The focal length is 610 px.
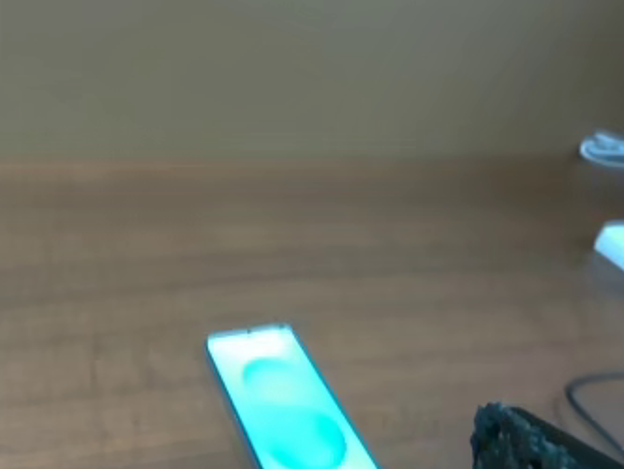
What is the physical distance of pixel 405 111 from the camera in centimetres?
77.5

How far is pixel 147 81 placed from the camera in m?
0.611

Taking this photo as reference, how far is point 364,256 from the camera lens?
58.5 cm

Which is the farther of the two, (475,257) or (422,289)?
(475,257)

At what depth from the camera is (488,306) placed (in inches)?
22.10

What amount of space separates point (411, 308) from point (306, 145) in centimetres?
28.4

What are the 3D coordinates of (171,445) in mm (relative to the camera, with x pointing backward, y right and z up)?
(-356, -84, -126)

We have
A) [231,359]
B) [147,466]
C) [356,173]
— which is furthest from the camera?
[356,173]

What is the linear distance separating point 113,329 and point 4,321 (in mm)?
77

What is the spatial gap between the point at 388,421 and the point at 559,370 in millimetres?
165

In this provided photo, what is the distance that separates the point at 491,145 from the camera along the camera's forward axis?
869 millimetres

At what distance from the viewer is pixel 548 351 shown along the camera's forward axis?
52.5 cm

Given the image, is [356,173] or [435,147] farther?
[435,147]

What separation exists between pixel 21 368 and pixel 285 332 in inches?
7.36

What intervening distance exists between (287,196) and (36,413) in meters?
0.369

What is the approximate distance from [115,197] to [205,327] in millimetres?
198

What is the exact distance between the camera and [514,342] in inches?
20.65

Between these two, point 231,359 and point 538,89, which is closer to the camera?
point 231,359

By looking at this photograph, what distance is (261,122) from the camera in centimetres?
69.7

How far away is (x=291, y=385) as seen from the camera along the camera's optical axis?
1.349 ft

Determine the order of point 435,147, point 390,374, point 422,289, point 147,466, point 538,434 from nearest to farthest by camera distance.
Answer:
point 538,434, point 147,466, point 390,374, point 422,289, point 435,147

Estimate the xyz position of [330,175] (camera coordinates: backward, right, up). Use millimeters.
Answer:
(-718, 19, 69)

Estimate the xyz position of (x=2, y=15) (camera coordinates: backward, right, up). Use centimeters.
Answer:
(-51.6, -28.4, 20.3)
